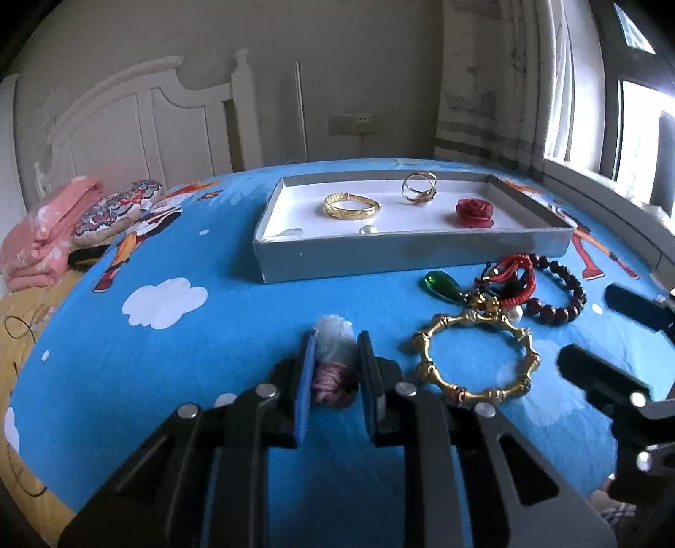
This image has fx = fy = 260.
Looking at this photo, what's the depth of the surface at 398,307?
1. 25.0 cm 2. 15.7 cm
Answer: 2
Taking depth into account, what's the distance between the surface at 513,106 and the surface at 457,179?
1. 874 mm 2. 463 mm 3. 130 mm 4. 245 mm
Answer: 2
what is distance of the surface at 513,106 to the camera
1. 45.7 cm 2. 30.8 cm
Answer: 1
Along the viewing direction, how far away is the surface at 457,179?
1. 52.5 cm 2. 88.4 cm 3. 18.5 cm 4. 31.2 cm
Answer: 4
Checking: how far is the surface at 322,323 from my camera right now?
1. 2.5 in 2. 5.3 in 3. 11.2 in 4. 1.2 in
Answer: 2
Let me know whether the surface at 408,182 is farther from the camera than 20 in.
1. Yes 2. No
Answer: 2
